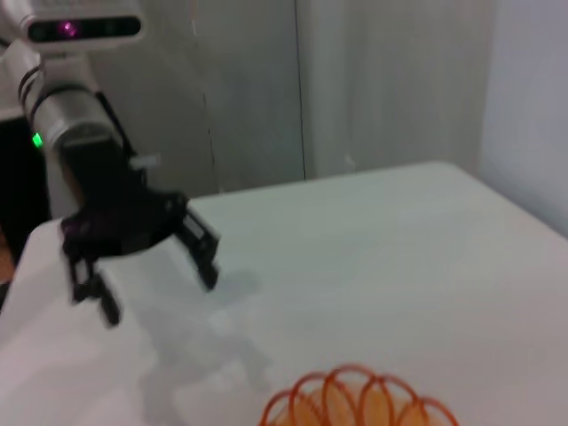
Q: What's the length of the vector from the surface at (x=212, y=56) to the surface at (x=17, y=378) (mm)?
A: 1508 millimeters
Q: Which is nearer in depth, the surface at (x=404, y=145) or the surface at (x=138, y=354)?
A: The surface at (x=138, y=354)
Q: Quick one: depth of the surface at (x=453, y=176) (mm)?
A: 772 millimeters
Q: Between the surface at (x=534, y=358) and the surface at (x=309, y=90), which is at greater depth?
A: The surface at (x=309, y=90)
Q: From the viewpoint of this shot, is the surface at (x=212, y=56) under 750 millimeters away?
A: No
